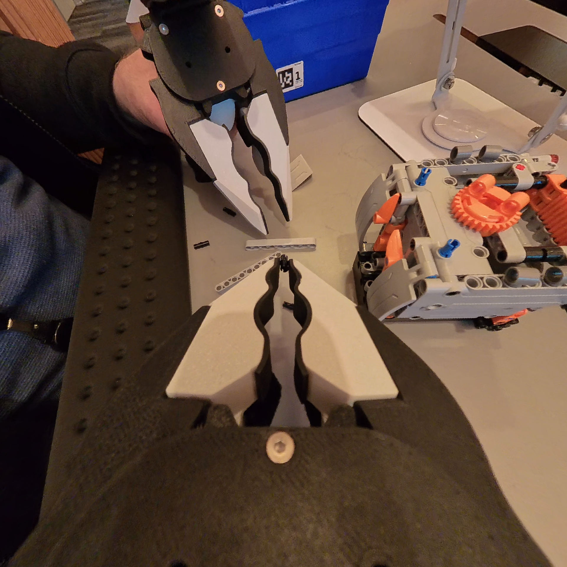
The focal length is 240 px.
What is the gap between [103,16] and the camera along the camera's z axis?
2973 mm

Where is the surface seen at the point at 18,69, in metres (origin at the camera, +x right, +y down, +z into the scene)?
(-0.259, -0.210, 0.233)

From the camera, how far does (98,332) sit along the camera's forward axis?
195 mm

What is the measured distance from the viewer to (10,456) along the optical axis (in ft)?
0.538

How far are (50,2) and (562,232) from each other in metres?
0.863

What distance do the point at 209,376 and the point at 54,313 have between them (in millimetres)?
235

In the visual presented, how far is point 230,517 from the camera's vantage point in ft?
0.133

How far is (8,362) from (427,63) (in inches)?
24.92

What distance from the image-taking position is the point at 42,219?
8.78 inches

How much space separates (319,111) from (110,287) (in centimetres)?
35.4

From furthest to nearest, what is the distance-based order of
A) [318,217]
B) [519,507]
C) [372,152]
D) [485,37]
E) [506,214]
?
[485,37], [372,152], [318,217], [519,507], [506,214]

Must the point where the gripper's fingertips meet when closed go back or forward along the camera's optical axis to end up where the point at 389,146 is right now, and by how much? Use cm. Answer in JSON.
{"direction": "forward", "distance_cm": 14.4}

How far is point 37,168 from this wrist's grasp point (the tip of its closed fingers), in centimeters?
32.0

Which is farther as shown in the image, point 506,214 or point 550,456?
point 550,456

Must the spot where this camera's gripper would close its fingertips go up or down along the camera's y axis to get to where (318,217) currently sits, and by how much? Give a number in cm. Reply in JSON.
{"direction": "up", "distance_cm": 5.7}

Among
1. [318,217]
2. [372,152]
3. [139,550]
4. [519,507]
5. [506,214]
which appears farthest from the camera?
[372,152]

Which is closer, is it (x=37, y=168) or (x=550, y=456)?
(x=550, y=456)

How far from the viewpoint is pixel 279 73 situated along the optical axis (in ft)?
1.063

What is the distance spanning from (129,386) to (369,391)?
0.215ft

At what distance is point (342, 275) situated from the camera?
8.77 inches

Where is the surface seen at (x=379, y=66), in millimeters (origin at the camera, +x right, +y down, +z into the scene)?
(156, -351, 386)

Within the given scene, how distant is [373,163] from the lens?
287mm

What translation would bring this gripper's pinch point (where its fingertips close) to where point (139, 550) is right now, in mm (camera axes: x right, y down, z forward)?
(-23, 57, -115)

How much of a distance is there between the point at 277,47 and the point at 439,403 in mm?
403

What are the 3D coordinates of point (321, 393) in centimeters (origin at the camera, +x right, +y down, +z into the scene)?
(1.1, 3.2, 6.9)

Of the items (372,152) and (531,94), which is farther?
(531,94)

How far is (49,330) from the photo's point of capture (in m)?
0.199
